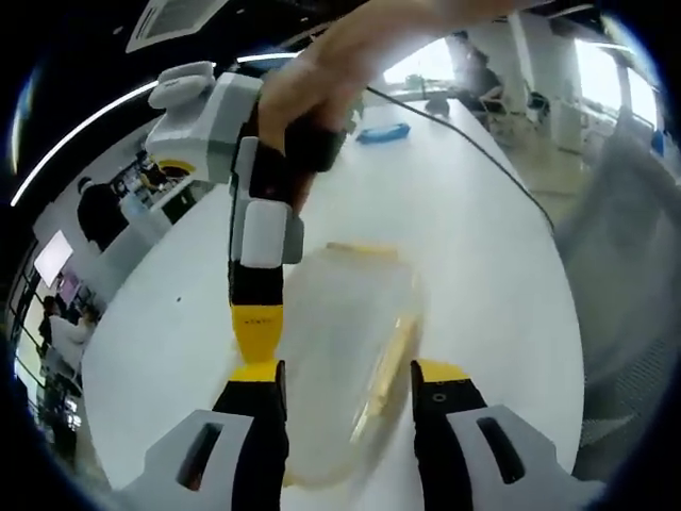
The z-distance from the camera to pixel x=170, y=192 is 256.7 cm.
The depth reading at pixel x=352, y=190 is 46.4 cm.
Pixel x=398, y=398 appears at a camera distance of 15.9 cm.
